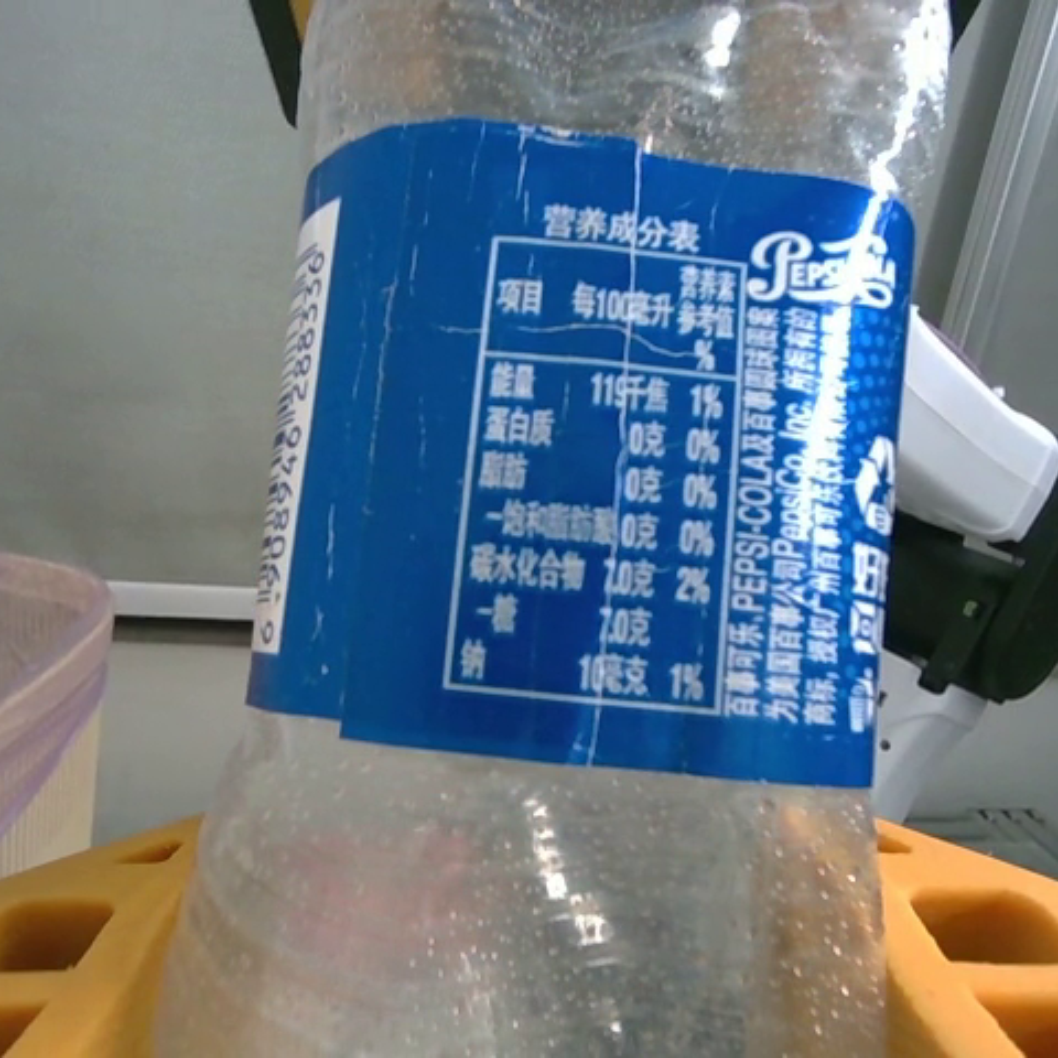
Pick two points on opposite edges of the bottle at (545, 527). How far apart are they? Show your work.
Real size ≈ 4.2 cm
Endpoints: (269, 510), (887, 550)
Size in pixels = √((887 − 269)² + (550 − 510)²) = 619 px
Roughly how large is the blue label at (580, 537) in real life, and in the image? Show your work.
Real size ≈ 4.0 cm
Endpoints: (557, 760), (621, 140)
Size in pixels = √((621 − 557)² + (760 − 140)²) = 623 px
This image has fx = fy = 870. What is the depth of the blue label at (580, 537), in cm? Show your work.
Distance = focal length × real size / size in pixels = 870 × 4.0 / 623 = 5.6 cm
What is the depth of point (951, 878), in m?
0.073
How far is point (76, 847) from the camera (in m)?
0.456
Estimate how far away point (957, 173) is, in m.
0.699
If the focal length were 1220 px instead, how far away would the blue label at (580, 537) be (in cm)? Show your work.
Distance = focal length × real size / size in pixels = 1220 × 4.0 / 623 = 7.8 cm
